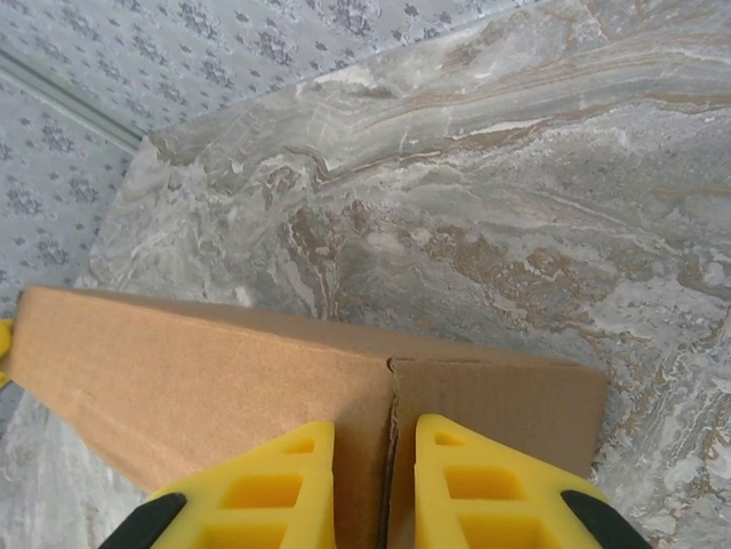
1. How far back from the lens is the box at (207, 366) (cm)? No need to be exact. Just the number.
13
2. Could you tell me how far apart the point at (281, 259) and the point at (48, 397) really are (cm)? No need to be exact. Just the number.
22
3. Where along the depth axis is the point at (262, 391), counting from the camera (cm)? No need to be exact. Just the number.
11
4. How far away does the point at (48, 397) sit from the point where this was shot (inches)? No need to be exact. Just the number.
8
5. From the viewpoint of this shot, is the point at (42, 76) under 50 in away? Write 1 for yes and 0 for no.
1
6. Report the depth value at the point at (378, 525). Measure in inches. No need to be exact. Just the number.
3
